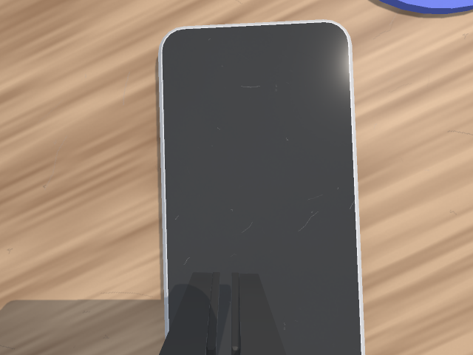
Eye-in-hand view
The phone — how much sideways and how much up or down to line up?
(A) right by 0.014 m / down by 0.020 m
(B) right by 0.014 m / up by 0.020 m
(B)

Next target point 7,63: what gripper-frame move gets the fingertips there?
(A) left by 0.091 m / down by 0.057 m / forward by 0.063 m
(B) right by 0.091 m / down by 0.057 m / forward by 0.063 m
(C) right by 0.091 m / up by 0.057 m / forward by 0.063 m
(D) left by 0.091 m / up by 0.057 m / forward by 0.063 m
(D)

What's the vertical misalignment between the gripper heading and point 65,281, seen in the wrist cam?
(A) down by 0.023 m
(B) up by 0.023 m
(A)

